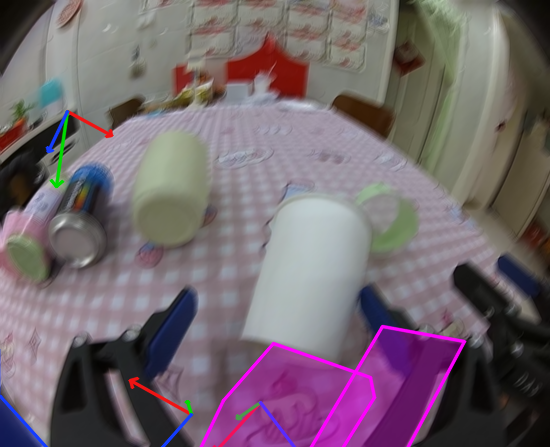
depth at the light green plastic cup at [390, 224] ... 0.20m
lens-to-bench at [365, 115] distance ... 0.74m
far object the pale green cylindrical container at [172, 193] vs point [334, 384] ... the pale green cylindrical container at [172, 193]
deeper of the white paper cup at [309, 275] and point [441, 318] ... point [441, 318]
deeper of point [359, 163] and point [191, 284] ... point [359, 163]
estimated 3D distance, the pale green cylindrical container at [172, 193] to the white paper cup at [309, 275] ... 0.11m
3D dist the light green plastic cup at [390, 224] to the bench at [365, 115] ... 0.76m
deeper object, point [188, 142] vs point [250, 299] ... point [188, 142]
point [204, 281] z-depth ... 0.16m
